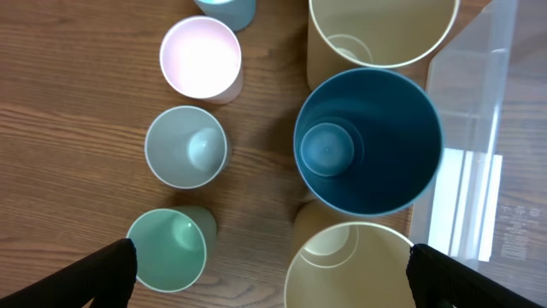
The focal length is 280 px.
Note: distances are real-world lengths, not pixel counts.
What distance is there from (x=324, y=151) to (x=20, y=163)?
0.383m

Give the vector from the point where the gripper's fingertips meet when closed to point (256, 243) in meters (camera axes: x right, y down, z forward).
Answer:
(-0.020, 0.073, 0.239)

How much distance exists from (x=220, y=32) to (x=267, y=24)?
0.103 metres

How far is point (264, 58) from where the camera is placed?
0.338 meters

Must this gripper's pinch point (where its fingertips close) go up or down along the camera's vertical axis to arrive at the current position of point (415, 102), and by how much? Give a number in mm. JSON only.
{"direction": "up", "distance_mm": 67}

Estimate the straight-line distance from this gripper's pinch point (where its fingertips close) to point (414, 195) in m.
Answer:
0.111

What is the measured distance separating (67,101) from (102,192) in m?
0.125

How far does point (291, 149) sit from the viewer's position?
33.5cm

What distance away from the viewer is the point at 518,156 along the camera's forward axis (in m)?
0.319

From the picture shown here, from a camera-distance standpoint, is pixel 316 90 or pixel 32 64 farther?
pixel 32 64

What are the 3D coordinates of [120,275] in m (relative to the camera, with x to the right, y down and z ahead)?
(-0.048, 0.037, 0.086)

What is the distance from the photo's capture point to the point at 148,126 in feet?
1.125

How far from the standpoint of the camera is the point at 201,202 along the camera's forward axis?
338mm

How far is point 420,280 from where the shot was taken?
0.289 feet

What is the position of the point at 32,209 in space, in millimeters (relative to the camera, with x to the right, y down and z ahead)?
(-307, 69, 347)

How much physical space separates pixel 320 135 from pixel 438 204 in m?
0.140

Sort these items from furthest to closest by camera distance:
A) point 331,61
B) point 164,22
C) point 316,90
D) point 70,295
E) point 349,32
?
point 164,22 > point 349,32 > point 331,61 > point 316,90 > point 70,295

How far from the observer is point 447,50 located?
11.79 inches

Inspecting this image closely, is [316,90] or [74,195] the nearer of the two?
[316,90]

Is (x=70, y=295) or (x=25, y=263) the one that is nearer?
(x=70, y=295)

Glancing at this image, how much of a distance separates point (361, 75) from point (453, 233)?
14.6cm

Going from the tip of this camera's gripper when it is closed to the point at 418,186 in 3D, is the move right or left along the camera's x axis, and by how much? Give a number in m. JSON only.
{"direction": "right", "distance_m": 0.090}

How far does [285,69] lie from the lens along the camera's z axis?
33.7 cm

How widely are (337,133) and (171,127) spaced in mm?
185

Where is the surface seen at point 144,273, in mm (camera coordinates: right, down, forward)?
(-123, 111, 259)

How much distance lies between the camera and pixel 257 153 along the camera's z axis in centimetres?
33.6

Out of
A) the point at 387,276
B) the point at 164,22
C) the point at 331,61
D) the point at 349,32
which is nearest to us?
the point at 331,61
